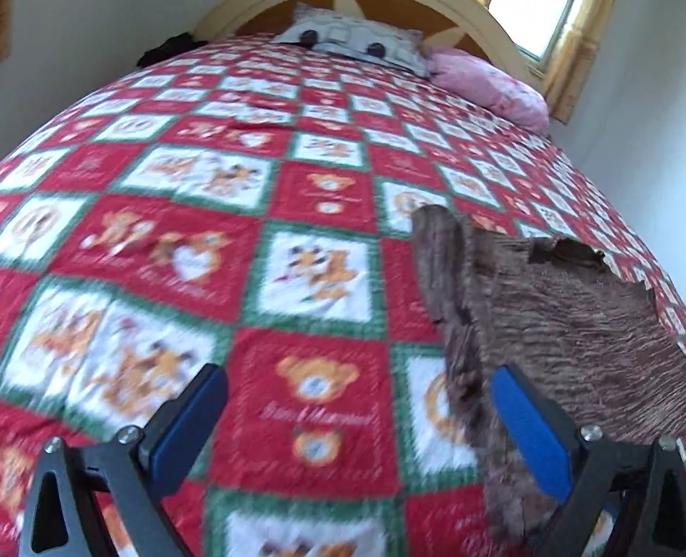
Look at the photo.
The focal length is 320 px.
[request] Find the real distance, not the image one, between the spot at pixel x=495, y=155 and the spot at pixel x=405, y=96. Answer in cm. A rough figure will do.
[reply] 29
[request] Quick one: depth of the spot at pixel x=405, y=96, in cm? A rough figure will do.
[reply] 70
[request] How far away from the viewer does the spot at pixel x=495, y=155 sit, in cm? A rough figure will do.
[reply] 58
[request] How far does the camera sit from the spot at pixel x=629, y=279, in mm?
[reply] 400
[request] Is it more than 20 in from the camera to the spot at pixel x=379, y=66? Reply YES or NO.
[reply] YES
